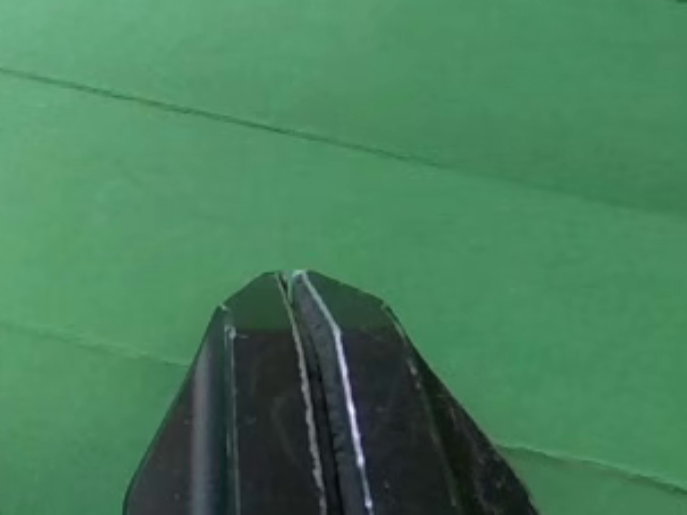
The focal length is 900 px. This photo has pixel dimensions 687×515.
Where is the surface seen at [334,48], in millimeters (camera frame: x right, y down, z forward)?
(-2, -31, 134)

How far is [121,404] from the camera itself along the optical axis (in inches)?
3.66

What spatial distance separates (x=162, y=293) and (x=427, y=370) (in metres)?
0.04

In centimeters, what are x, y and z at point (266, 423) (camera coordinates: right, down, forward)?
(-0.6, 1.2, 6.6)

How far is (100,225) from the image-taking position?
11.0 cm

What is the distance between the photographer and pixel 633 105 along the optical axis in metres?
0.12

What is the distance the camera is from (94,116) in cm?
12.2

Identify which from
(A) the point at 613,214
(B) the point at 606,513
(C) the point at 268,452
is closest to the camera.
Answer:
(C) the point at 268,452

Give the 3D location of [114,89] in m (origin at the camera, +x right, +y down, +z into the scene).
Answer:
(-0.033, -0.024, 0.125)

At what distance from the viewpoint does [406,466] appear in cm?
6.4

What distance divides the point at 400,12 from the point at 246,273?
0.06 m

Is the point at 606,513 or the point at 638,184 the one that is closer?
the point at 606,513

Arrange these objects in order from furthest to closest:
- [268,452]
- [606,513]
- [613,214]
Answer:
[613,214] > [606,513] > [268,452]

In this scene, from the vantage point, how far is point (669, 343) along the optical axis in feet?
0.34

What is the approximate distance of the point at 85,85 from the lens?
126mm

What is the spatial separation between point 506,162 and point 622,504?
0.157 ft

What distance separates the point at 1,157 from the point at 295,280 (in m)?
0.06

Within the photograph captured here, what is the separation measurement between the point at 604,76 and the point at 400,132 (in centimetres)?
3.0

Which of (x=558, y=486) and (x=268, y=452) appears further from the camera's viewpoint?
(x=558, y=486)

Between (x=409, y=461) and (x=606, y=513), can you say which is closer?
(x=409, y=461)

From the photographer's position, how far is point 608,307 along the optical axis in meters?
0.11

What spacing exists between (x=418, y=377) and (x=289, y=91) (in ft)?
0.22

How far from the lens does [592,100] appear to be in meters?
0.13
